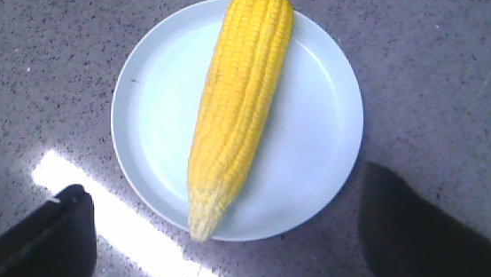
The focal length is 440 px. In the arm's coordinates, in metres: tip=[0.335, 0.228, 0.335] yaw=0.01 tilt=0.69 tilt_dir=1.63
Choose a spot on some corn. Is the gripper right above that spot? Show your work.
Corn: at (237, 113)
Spot straight below the gripper: (244, 232)
Offset right in the image ≈ 0.000 m
Offset up in the image ≈ 0.075 m
Image right, in the arm's axes = (cos(yaw), sin(yaw)) = (cos(0.01), sin(0.01)) = (1.000, 0.010)
Image up, in the arm's axes = (-sin(yaw), cos(yaw)) = (-0.010, 1.000)
Move = offset right × image right + offset up × image up = 0.000 × (1.000, 0.010) + 0.075 × (-0.010, 1.000) = (-0.001, 0.075) m
New position = tip + move = (0.335, 0.228) + (-0.001, 0.075) = (0.334, 0.303) m
Distance to move = √((-0.001)² + 0.075²) = 0.075 m
Lined up (within 0.02 m)? 0.075 ≥ 0.02, so no
